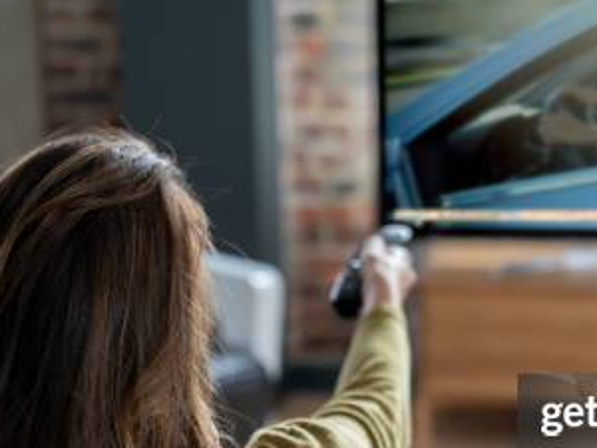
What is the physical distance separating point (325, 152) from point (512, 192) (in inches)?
95.7

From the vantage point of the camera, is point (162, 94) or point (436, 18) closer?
point (436, 18)

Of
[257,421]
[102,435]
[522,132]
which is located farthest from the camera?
[257,421]

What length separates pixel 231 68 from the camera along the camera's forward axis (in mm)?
4062

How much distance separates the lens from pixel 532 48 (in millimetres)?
1826

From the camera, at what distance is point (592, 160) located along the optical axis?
1.82 m

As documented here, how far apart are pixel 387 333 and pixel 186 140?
266cm

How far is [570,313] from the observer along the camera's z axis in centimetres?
369

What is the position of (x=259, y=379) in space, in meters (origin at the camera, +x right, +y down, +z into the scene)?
(-0.09, 0.34, 3.28)

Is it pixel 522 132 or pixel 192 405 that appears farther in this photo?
pixel 522 132

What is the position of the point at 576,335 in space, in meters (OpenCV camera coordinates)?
(0.70, 0.28, 3.69)

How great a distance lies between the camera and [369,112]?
421 centimetres

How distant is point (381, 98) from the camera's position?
72.6 inches

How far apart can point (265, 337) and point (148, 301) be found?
2.39 meters

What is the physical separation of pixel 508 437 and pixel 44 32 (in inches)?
70.1

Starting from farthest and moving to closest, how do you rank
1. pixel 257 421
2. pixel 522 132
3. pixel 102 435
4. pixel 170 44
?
pixel 170 44 > pixel 257 421 > pixel 522 132 > pixel 102 435

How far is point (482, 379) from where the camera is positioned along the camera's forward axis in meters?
3.82

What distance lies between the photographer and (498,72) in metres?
1.83

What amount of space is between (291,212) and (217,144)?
0.34m

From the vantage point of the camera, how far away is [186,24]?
4063mm

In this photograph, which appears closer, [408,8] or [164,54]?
[408,8]

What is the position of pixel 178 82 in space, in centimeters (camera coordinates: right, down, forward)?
(-33, -39, 410)

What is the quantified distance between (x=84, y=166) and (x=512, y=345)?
2.71m
